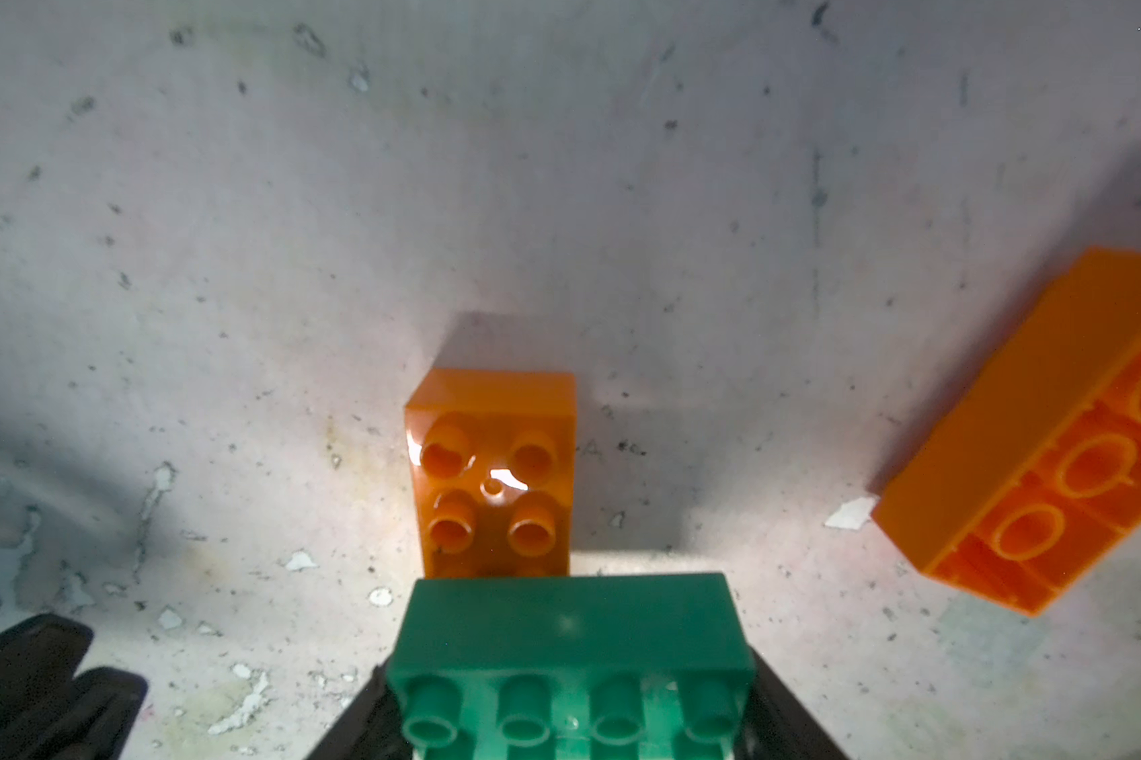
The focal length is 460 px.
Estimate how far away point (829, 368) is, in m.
0.101
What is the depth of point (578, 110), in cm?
8.2
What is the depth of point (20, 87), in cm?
8.1
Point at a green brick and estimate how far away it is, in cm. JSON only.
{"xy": [538, 671], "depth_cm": 7.5}
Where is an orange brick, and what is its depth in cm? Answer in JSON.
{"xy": [1062, 447], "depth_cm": 8.6}
